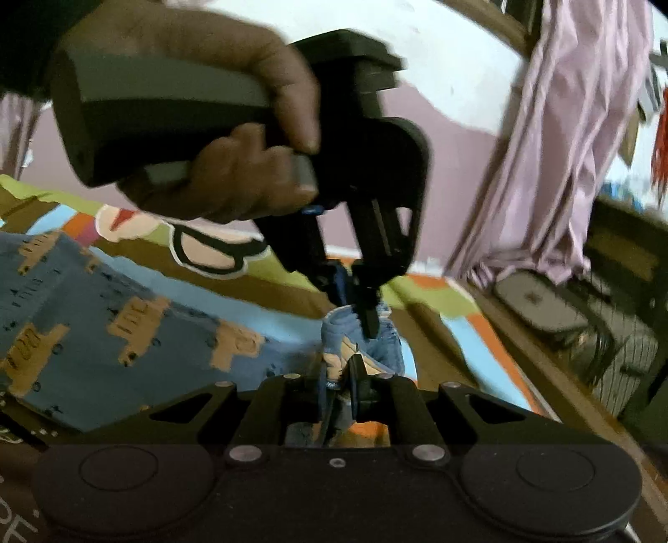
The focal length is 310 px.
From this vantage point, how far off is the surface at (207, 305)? That's 0.287 m.
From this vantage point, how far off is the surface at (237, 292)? That's 0.327 m.
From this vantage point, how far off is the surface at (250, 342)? That's 0.250 m.
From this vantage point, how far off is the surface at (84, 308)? That's 0.201 m.
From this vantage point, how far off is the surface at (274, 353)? That's 0.248 m.
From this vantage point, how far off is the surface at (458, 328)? That's 0.345 m.
